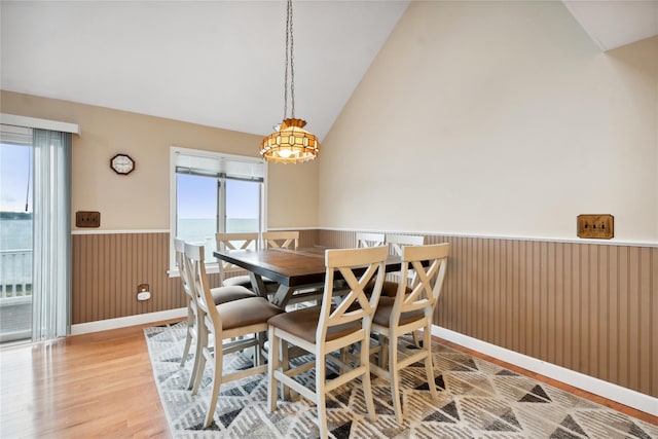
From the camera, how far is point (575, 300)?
81.4 inches

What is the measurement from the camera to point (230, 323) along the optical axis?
69.7 inches

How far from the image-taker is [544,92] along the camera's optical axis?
7.34 feet

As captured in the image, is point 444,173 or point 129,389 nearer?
point 129,389

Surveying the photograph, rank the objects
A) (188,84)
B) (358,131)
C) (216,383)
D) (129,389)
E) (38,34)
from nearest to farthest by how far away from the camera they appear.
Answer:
(216,383)
(129,389)
(38,34)
(188,84)
(358,131)

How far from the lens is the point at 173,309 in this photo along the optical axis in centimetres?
347

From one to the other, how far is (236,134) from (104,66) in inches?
59.3

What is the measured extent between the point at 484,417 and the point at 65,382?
9.21ft

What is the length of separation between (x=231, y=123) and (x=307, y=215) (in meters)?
1.71

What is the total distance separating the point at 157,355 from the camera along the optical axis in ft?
8.24

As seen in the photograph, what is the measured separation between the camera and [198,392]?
1969 millimetres

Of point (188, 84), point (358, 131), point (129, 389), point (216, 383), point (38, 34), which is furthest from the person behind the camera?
point (358, 131)

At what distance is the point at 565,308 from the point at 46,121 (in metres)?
4.61

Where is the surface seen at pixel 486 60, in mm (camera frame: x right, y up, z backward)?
(1391, 1405, -2592)

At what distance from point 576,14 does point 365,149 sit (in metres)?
2.38

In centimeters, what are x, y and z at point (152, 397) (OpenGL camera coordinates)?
(-116, -117, -193)

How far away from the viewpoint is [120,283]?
3166 millimetres

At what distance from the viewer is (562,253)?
2123 millimetres

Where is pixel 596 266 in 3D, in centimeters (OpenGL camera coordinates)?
(179, -32, -197)

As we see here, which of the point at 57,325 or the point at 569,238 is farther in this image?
the point at 57,325

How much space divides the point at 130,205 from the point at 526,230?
3868 mm

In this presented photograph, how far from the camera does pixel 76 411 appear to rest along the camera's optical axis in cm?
178

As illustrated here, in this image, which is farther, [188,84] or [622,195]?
[188,84]
